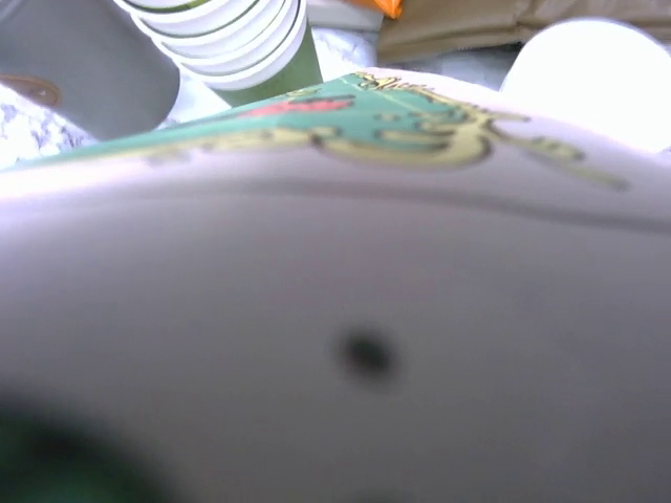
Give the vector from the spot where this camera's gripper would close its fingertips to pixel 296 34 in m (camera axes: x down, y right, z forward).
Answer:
(-0.142, -0.017, 0.078)

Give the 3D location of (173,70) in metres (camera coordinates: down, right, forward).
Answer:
(-0.163, -0.147, 0.364)

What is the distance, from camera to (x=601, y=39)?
0.775ft

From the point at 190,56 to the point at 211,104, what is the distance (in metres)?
0.157

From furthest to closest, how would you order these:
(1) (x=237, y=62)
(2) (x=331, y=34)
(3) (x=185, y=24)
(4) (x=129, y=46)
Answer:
(2) (x=331, y=34), (4) (x=129, y=46), (1) (x=237, y=62), (3) (x=185, y=24)

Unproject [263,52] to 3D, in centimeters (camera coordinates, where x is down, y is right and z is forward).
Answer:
(-10.7, -4.0, 21.8)

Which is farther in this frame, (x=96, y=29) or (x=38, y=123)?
(x=38, y=123)

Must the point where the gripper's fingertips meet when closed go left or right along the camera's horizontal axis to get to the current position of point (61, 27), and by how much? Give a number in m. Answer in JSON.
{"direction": "left", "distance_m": 0.171}

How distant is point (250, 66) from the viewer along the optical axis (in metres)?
0.222

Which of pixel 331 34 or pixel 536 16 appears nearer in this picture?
pixel 536 16

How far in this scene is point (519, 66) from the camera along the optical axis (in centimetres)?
23.2

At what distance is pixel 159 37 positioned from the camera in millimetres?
198

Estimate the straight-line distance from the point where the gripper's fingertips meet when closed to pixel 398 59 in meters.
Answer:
0.225

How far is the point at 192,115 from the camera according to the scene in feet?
1.182

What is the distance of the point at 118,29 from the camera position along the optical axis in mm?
301

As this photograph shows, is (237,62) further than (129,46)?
No

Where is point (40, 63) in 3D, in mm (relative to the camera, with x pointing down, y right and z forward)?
(-125, -196, 268)

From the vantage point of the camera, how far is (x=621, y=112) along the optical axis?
237mm

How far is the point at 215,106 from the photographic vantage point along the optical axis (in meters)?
0.357

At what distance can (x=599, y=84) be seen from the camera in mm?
241

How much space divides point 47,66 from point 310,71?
0.577 feet

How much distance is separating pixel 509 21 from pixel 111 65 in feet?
0.919

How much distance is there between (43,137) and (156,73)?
0.145m

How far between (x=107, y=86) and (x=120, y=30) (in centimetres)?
4.1

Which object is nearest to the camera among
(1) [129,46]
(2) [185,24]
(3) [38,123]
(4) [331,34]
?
(2) [185,24]

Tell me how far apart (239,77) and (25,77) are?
0.535 feet
